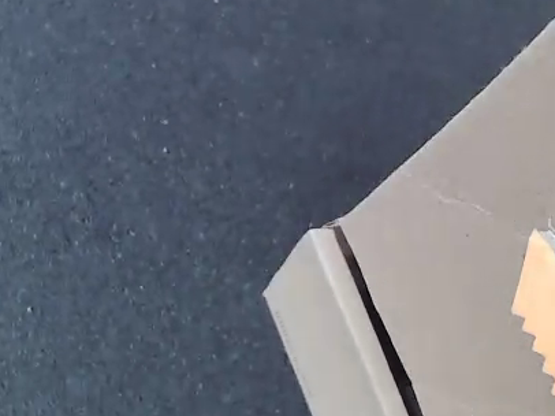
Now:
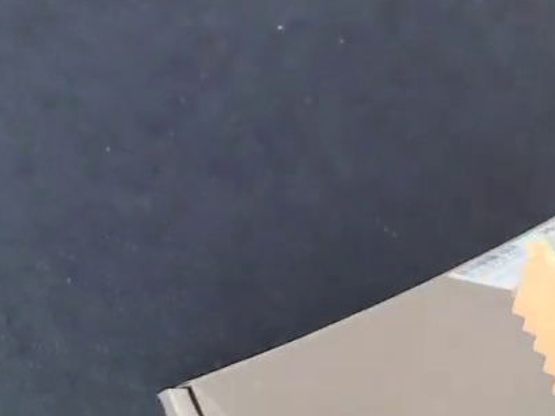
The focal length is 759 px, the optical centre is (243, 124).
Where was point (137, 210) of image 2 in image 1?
[247, 71]
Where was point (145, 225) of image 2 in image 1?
[256, 89]
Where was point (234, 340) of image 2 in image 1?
hidden
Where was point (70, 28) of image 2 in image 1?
out of view
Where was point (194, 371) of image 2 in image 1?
hidden
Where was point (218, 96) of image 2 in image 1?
out of view
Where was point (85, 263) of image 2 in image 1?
[184, 130]
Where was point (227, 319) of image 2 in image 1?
[345, 205]
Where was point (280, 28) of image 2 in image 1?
out of view
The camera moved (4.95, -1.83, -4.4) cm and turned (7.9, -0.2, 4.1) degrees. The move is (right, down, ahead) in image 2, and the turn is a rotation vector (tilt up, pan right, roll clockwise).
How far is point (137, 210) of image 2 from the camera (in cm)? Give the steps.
In image 1: (247, 71)
Lens distortion: small
With the camera's turn undone = (247, 71) rotated by (-7.9, 0.2, -4.1) degrees = (250, 175)
Parallax in x = 250 − 137 = 113 px
Pixels from centre = 250 − 243 = 7 px
Depth = (focal length × move right − pixels from centre × move ahead) / parallax = (759 × 4.95 − 7 × (-4.4)) / 113 = (3757.05 − (-30.8)) / 113 = 3787.85 / 113 = 33.5 cm
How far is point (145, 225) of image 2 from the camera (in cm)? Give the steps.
In image 1: (256, 89)
Lens distortion: small
With the camera's turn undone = (256, 89) rotated by (-7.9, 0.2, -4.1) degrees = (260, 193)
Parallax in x = 260 − 145 = 115 px
Pixels from centre = 260 − 243 = 17 px
Depth = (focal length × move right − pixels from centre × move ahead) / parallax = (759 × 4.95 − 17 × (-4.4)) / 115 = (3757.05 − (-74.8)) / 115 = 3831.85 / 115 = 33.3 cm
